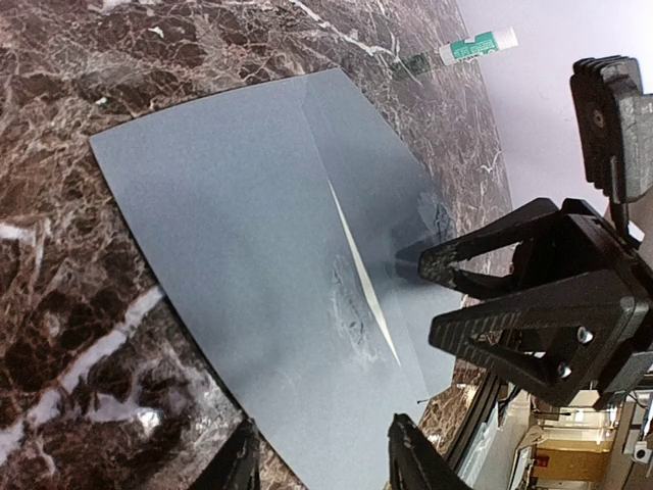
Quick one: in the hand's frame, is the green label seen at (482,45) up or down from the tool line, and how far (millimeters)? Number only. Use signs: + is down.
-160
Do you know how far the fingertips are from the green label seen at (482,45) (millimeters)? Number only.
383
